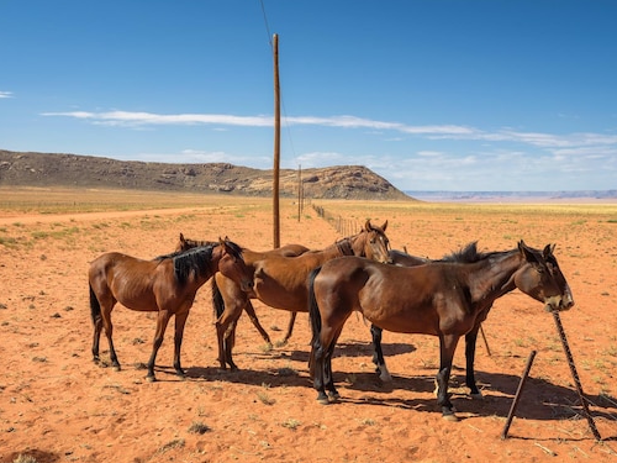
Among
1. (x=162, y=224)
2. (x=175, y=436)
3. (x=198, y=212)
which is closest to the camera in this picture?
(x=175, y=436)

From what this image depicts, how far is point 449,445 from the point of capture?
19.3 feet

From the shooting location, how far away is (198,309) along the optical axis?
43.8ft

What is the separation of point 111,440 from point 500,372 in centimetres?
683

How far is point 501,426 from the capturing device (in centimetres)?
639

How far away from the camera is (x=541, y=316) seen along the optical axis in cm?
1329

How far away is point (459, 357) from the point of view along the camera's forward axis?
977 cm

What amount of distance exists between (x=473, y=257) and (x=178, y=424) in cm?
487

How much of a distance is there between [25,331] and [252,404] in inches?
256

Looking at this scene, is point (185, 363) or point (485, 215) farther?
point (485, 215)

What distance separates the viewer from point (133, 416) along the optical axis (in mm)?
6356

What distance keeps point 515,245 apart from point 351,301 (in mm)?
28381

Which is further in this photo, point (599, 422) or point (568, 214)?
point (568, 214)

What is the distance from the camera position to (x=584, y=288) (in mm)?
17378

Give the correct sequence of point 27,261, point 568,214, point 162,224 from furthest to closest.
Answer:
point 568,214 → point 162,224 → point 27,261

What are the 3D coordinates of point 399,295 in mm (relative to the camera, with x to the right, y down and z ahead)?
(1315, 938, 6813)

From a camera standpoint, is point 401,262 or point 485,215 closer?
point 401,262

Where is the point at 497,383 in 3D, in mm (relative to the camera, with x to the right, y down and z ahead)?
(3311, 2664, 8221)

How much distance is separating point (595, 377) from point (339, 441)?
17.8 ft

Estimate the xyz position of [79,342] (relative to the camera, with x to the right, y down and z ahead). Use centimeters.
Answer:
(-486, 236, 970)

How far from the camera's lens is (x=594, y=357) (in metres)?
9.70

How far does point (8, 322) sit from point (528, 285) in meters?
11.1

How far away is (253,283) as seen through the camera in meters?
7.99
